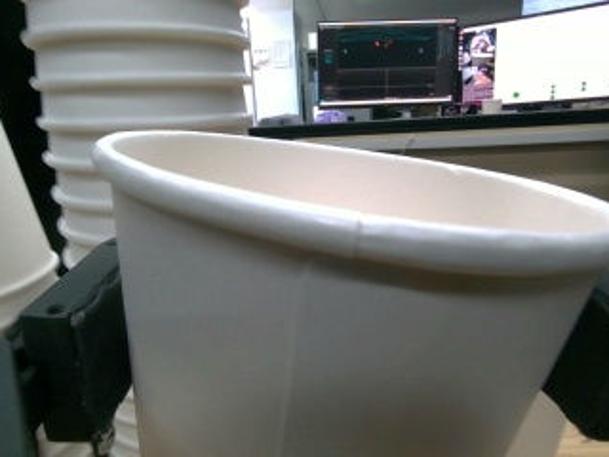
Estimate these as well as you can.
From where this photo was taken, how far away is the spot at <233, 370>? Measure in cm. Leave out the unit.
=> 5.5
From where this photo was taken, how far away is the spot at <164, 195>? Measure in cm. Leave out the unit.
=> 5.0
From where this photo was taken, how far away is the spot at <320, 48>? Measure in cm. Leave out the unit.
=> 174.1
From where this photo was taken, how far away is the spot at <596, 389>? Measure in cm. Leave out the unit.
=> 6.7
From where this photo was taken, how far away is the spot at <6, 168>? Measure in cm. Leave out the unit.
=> 19.0
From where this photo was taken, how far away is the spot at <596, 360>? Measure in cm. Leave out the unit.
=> 6.7
